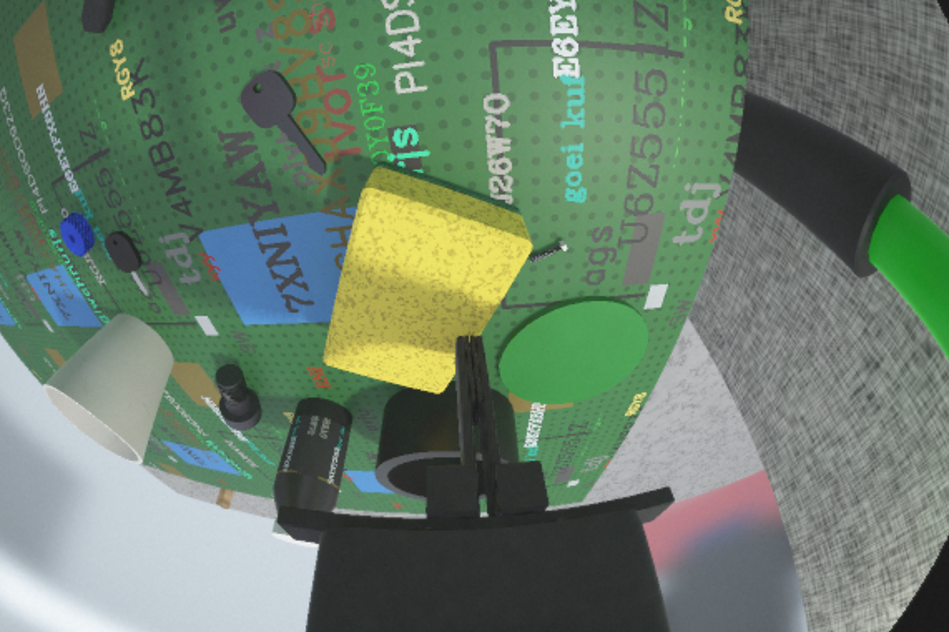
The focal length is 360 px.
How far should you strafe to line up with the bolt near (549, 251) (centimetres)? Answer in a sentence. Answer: With respect to the gripper tips, the lateral displacement of the bolt near (549, 251) is 3.6 centimetres right.
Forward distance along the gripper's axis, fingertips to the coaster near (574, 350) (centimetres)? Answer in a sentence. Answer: Measured along the approach axis, the fingertips are short of the coaster near (574, 350) by 3.0 centimetres.
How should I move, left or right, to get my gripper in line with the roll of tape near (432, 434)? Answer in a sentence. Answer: Relative to my fingers, the roll of tape near (432, 434) is on my left.
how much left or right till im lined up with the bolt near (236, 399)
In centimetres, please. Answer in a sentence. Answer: The lateral offset of the bolt near (236, 399) from the gripper fingertips is 14.3 centimetres left.
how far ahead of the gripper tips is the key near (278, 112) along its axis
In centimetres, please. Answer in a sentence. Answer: To be level with the key near (278, 112), the gripper must still advance 2.4 centimetres.
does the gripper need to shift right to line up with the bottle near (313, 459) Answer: no
